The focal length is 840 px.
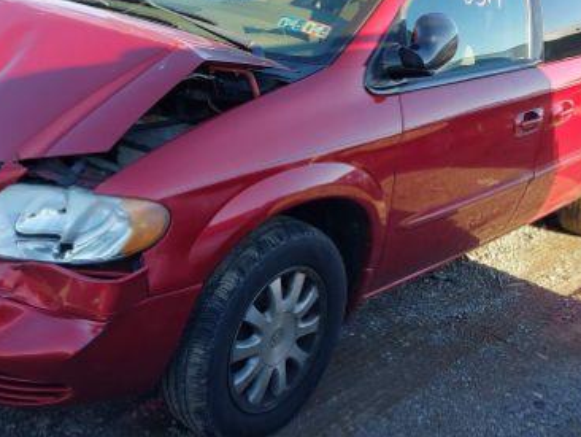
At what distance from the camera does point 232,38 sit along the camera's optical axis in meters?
3.04

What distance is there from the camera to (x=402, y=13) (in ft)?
10.4

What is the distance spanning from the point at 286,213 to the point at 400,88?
679 mm

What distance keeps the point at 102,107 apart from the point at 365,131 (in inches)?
38.8

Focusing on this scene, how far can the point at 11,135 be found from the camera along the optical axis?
234cm

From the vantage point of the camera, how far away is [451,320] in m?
4.18

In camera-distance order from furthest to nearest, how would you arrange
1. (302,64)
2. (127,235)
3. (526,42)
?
(526,42) → (302,64) → (127,235)

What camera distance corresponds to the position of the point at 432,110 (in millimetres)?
3255

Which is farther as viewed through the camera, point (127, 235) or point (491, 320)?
point (491, 320)

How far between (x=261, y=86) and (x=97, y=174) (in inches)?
27.0

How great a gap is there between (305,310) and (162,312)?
2.27 feet

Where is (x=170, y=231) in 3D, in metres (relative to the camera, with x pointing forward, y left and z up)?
(2.36, 0.34, -0.04)

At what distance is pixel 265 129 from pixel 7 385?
42.9 inches

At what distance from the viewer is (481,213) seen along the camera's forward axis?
3.86 m

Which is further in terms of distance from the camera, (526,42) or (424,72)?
(526,42)

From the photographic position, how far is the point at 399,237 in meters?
3.33

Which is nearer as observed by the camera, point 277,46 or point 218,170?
point 218,170

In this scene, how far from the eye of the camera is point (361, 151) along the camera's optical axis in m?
2.94

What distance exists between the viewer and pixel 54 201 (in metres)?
2.31

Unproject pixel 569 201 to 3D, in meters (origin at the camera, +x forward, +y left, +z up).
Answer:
(4.98, -1.59, 0.10)

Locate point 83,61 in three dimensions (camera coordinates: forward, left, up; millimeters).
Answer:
(2554, 643, 488)

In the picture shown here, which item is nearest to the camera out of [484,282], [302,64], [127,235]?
[127,235]

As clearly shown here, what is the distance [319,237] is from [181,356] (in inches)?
24.8
